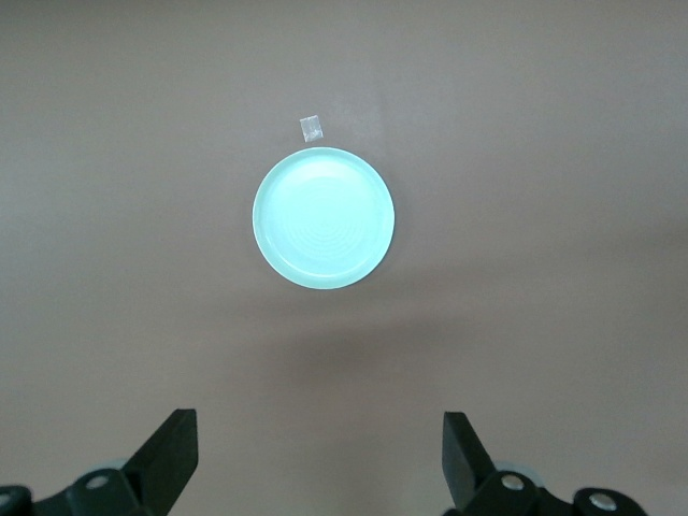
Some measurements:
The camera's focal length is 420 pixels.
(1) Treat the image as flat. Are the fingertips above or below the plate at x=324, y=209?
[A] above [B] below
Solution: B
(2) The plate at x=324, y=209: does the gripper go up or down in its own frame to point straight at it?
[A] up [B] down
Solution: A
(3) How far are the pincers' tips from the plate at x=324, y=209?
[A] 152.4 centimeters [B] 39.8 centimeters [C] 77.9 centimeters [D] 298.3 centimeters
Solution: B
